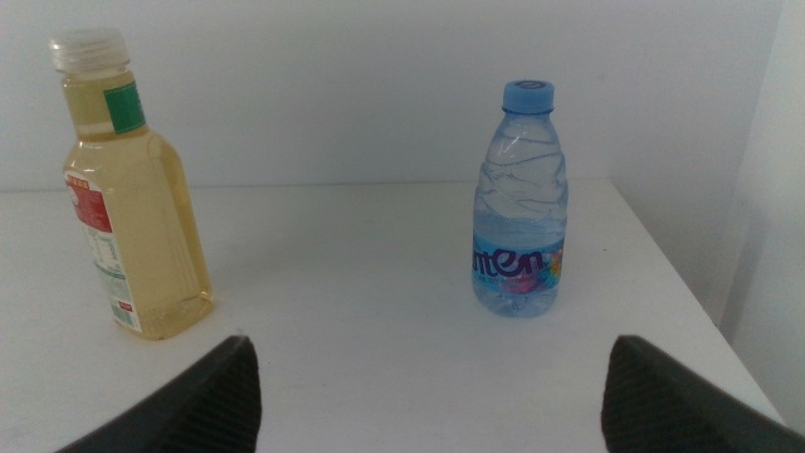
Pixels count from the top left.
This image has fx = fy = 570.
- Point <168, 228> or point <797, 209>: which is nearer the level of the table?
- point <797, 209>
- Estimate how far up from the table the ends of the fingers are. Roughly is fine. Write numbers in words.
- one hundred sixty-nine millimetres
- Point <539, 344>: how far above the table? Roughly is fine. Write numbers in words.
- zero millimetres
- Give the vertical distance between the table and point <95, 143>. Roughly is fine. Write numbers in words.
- one hundred forty-two millimetres
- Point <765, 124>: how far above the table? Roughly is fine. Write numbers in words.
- seventy-one millimetres
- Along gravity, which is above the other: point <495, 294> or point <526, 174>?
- point <526, 174>
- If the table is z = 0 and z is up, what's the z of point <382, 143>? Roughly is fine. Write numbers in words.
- forty-six millimetres
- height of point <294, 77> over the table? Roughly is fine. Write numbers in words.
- one hundred twenty millimetres
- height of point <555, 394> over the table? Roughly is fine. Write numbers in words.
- zero millimetres
